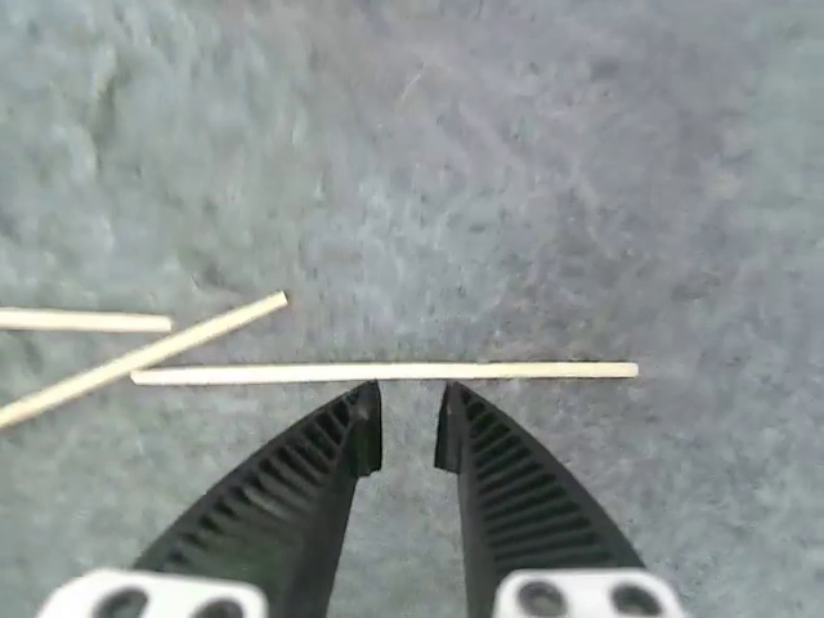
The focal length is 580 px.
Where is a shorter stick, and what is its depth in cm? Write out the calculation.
Pixel: (348, 372)
Edge pixels: (131, 377), (637, 368)
Span in the image = √((637 − 131)² + (377 − 368)²) = 506 px
Physical span ≈ 19.6 cm
Depth = focal length × physical span ÷ span in the image = 580 × 19.6 ÷ 506 = 22.5 cm
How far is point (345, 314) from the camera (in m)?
0.230
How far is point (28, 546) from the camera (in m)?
0.216
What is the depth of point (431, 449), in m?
0.231
